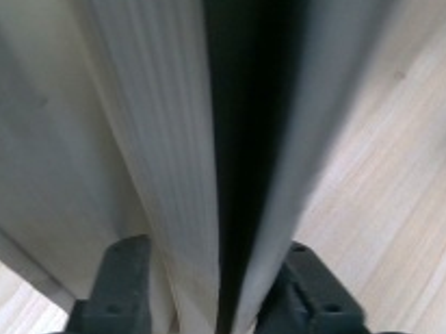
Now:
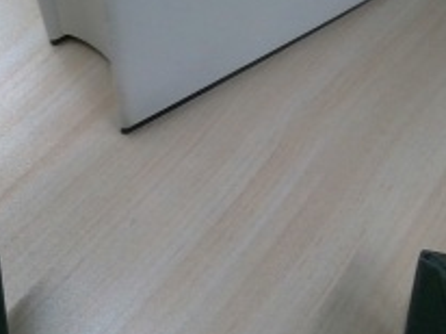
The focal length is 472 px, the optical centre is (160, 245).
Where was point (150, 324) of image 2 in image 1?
out of view
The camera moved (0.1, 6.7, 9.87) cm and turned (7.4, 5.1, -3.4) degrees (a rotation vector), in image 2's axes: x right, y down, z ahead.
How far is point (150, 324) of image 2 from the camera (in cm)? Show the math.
Match in image 1: out of view, so can't triangulate
Estimated depth ≈ 10.5 cm
